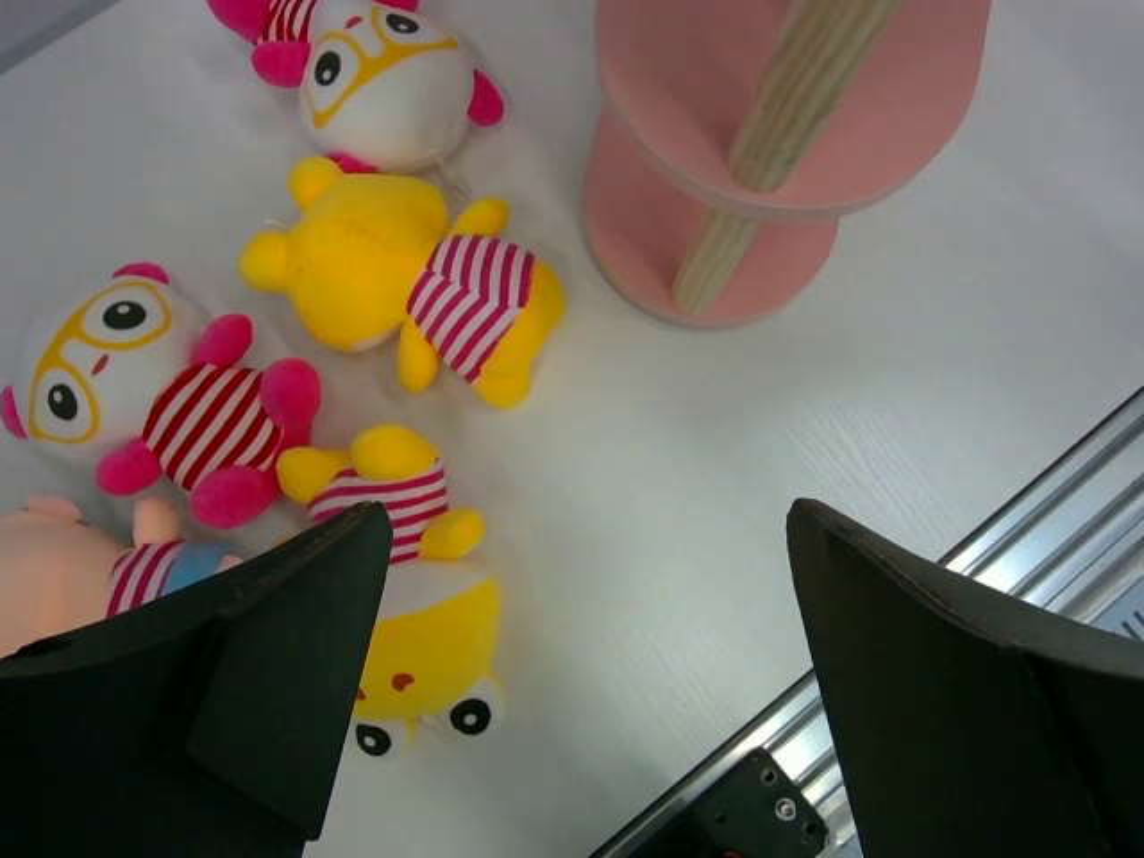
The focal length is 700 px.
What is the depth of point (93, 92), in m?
0.518
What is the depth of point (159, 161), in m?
0.509
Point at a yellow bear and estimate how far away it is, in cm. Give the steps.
Pixel: (370, 263)
Edge pixels: (297, 225), (547, 335)
Span in the image = sqrt((547 - 297)^2 + (335 - 225)^2) = 273 px
Real span ≈ 16.6 cm
Distance = focal length * real span / span in the image = 700 * 16.6 / 273 = 42.6 cm
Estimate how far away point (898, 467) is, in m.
0.480
